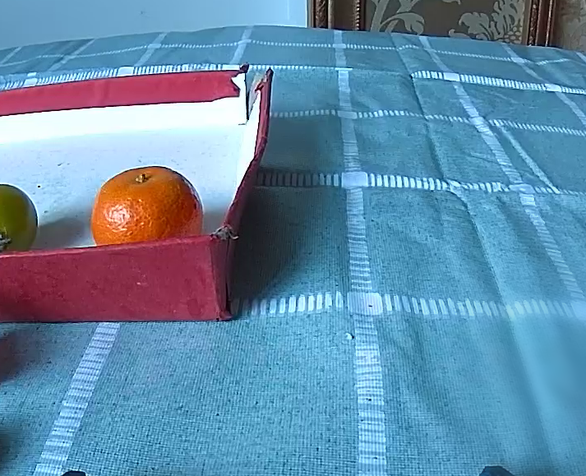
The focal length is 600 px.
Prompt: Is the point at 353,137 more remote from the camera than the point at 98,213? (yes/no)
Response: yes

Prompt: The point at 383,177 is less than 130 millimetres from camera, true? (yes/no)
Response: no

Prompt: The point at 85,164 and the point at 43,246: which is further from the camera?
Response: the point at 85,164

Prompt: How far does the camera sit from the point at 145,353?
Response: 201 millimetres

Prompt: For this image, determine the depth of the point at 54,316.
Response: 211 millimetres

